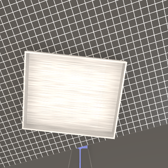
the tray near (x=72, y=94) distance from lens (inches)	18.4
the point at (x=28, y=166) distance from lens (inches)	44.6
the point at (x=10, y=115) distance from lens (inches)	19.1
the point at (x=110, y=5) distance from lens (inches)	16.6
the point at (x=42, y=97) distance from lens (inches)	18.5
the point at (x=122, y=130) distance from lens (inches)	19.5
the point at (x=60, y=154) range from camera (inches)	45.5
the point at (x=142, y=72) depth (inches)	18.1
